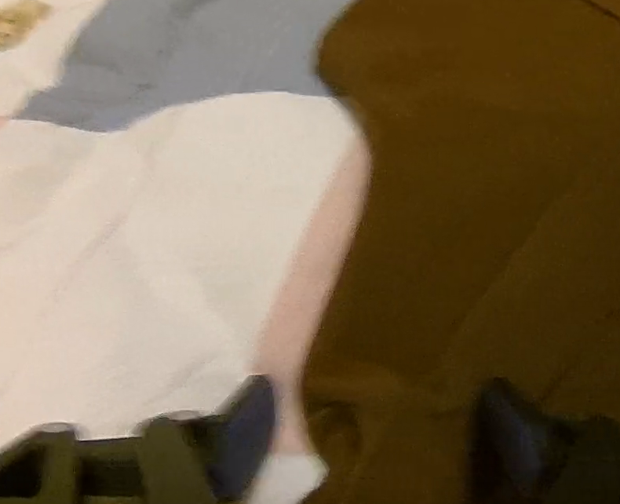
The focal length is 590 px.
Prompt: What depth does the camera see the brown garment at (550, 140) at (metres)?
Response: 0.16 m

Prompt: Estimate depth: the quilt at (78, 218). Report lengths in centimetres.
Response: 17 cm

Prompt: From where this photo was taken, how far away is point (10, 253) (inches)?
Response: 6 in

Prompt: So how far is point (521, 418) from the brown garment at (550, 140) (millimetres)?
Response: 92 mm

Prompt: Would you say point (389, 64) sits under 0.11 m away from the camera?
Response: nope

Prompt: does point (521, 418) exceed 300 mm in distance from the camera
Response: nope

